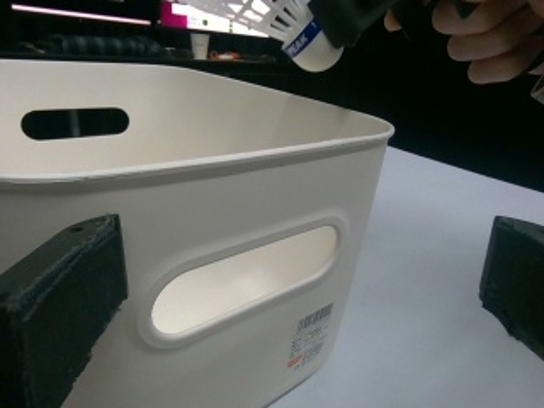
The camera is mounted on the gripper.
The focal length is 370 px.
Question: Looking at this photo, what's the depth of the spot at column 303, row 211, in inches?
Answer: 6.0 inches

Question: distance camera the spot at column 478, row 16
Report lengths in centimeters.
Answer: 19.7 centimeters

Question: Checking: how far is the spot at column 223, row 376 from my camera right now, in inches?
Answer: 6.4 inches

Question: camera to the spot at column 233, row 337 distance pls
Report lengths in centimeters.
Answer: 15.6 centimeters

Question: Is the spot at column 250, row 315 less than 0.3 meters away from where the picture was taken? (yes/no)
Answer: Yes

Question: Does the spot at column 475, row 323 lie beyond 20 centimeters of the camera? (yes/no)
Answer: Yes

